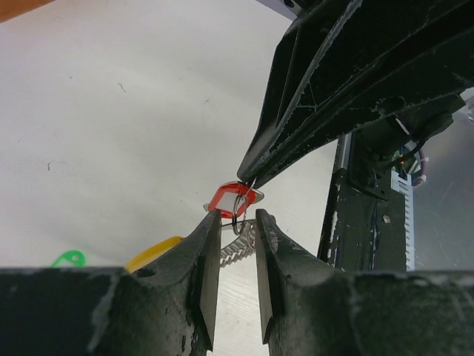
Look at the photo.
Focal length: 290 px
To line up with the green tag at pixel (75, 257), the gripper must shift left.
For the fingertips to be even with the red-tagged key at pixel (226, 196), the arm must advance 1.0 cm.
The depth at the green tag at pixel (75, 257) is 25.8 cm.
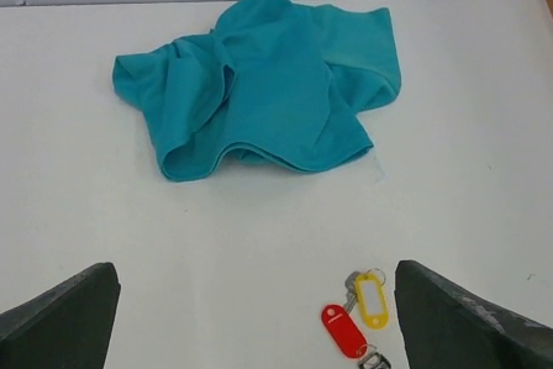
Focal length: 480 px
To line up with the yellow-tagged key at pixel (370, 296), the gripper must shift right.
For the fingertips to be even with the yellow-tagged key at pixel (370, 296), the arm must advance 12.3 cm.
The depth at the red-tagged key at pixel (337, 321) is 39.4 cm.
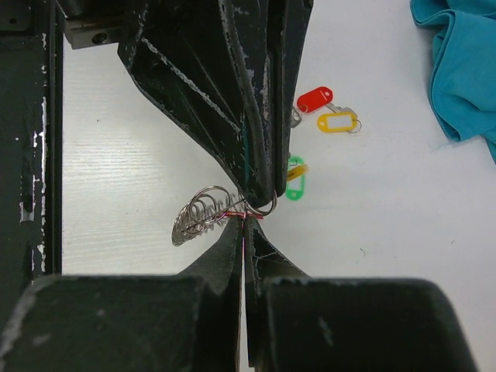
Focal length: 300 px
To line up with the red tag at pixel (314, 100), the gripper must shift right.
For the fingertips to be even with the yellow tag at pixel (322, 122), the arm must advance 19.7 cm.
The depth at the red tag at pixel (314, 100) is 34.9 cm.
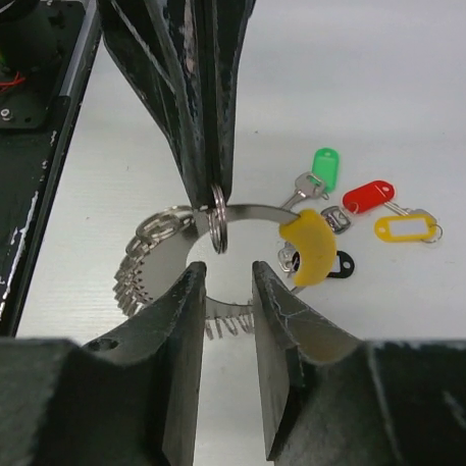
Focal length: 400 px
To line up with the red-tagged key at pixel (367, 197), the gripper must shift right.
For the fingertips to be even with the yellow-tagged key at pixel (399, 227), the arm must advance 11.7 cm.
The depth at the red-tagged key at pixel (367, 197) is 33.3 cm.
